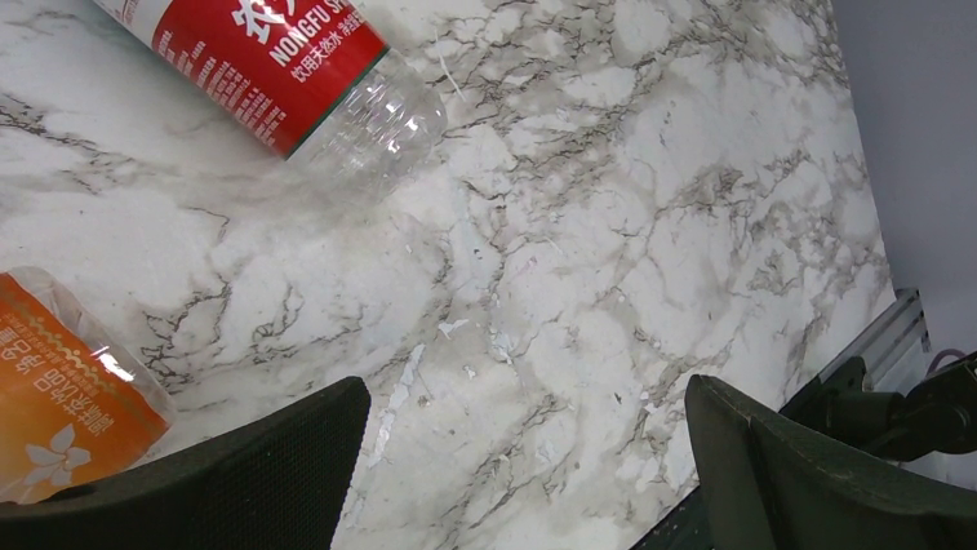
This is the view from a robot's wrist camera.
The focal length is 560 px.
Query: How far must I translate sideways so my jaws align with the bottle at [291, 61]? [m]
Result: 0.081 m left
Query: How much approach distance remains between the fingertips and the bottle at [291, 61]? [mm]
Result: approximately 107 mm
